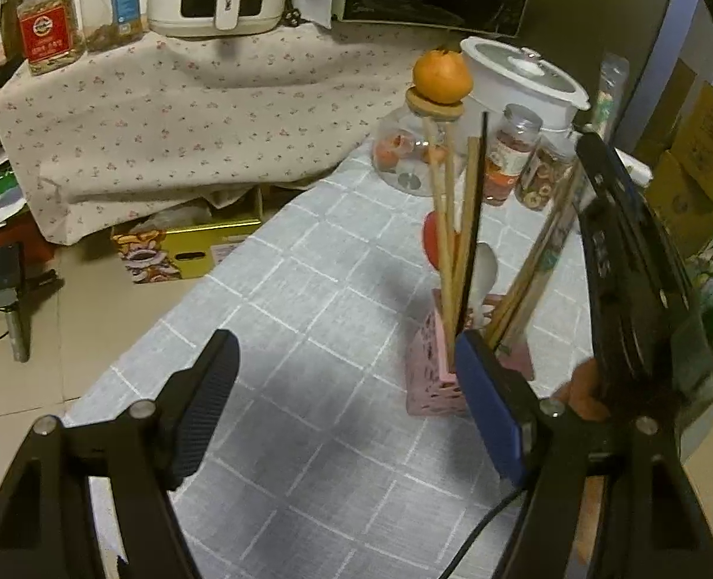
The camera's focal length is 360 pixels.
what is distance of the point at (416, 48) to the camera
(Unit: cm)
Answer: Around 57.9 centimetres.
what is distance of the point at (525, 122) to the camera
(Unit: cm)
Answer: Around 39.5 centimetres.
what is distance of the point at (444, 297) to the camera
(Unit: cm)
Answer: Around 24.5 centimetres.
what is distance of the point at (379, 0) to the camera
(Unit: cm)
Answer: Around 43.0 centimetres.
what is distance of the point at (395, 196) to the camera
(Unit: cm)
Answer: Around 48.0 centimetres.
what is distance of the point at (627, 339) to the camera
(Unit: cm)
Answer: Around 9.6 centimetres.
